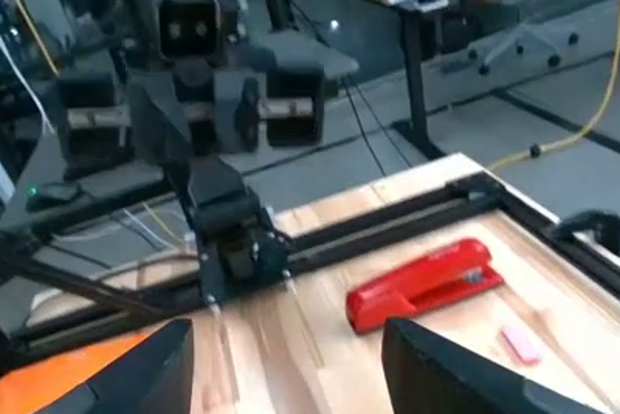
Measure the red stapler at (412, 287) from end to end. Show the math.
Physical size ≈ 16.8 cm
Endpoints: (347, 313), (490, 258)
Apparent size = √((490 − 347)² + (313 − 258)²) = 153 px
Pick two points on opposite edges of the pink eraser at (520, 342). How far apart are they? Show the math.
Physical size ≈ 4.7 cm
Endpoints: (509, 326), (536, 364)
Apparent size = √((536 − 509)² + (364 − 326)²) = 47 px
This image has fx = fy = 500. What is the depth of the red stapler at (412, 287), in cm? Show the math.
Depth = focal length × physical size / apparent size = 500 × 16.8 / 153 = 54.9 cm
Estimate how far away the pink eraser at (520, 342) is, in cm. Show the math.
Depth = focal length × physical size / apparent size = 500 × 4.7 / 47 = 50.0 cm
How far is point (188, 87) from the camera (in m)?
0.328
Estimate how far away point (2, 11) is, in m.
3.139
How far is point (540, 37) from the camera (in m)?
3.302
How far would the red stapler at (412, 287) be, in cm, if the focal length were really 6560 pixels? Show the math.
Depth = focal length × physical size / apparent size = 6560 × 16.8 / 153 = 720.3 cm
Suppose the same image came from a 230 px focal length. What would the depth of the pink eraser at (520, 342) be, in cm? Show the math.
Depth = focal length × physical size / apparent size = 230 × 4.7 / 47 = 23.0 cm
